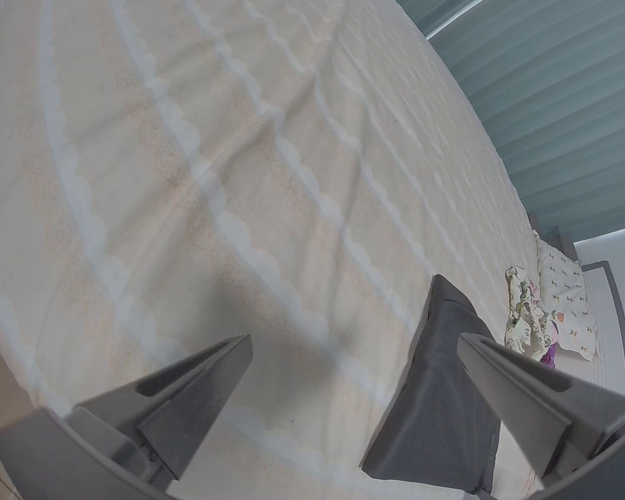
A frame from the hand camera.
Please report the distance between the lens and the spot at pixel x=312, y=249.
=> Approx. 17.3 cm
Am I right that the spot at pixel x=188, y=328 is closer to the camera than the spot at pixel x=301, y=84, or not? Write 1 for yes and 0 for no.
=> 1
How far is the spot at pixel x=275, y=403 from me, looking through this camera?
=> Approx. 13.0 cm
